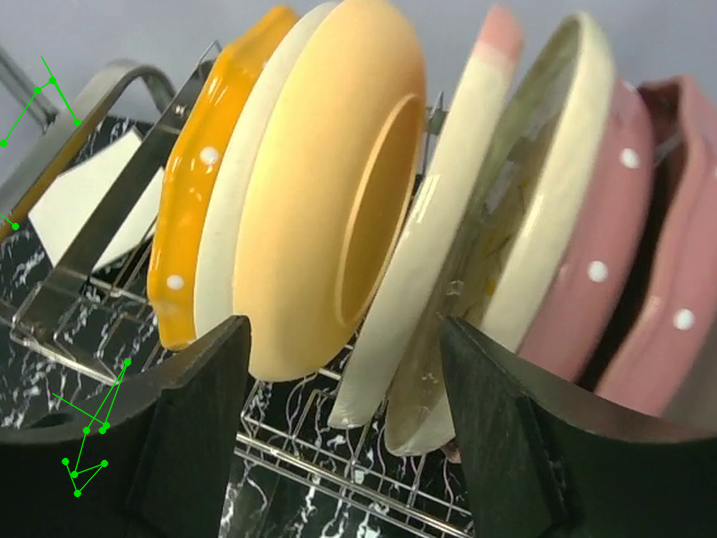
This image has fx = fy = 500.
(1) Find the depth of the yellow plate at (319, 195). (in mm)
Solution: 177 mm
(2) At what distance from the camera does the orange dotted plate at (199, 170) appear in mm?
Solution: 186 mm
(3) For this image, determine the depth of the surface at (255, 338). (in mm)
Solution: 199 mm
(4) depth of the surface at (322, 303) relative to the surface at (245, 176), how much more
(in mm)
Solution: 36 mm
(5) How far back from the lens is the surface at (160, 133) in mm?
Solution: 369 mm
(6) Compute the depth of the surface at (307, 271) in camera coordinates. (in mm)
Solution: 187 mm
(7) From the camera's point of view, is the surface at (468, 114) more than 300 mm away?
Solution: No
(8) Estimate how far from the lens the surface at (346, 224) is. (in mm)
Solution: 198 mm
